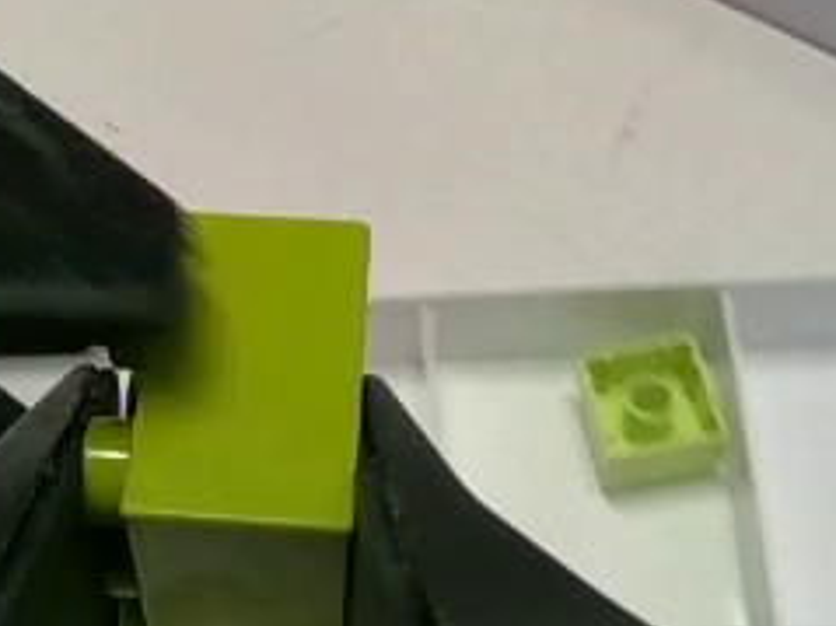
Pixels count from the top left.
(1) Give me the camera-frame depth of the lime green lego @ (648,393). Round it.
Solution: ~14 inches.
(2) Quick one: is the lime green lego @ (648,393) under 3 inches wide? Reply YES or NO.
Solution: YES.
